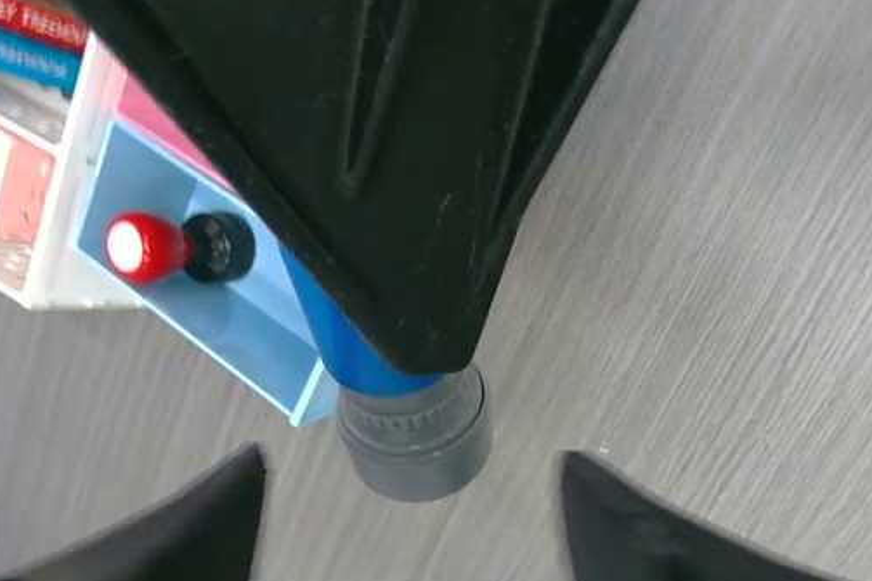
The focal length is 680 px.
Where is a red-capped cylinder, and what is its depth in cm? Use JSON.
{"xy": [146, 245], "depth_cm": 33.0}
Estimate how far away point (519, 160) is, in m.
0.087
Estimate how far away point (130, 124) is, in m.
0.334
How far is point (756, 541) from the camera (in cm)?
30.6
